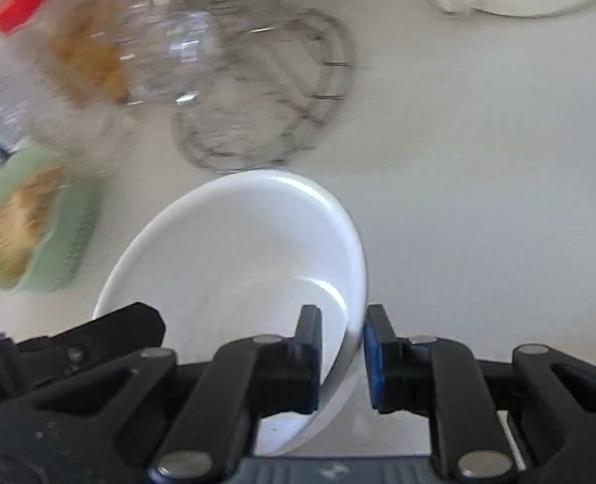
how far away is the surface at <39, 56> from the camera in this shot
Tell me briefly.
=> That's 40.0 cm.
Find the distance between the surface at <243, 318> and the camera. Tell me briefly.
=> Somewhere near 18.9 cm.
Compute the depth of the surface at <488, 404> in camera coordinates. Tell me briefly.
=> The depth is 7.1 cm.
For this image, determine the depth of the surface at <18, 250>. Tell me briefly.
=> 41.4 cm, roughly.
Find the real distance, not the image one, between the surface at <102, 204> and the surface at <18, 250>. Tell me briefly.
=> Just about 9.6 cm.
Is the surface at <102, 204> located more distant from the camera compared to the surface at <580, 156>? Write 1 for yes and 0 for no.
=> 1
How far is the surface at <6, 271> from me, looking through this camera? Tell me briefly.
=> Close to 43.0 cm.
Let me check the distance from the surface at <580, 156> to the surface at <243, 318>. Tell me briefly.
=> 23.0 cm
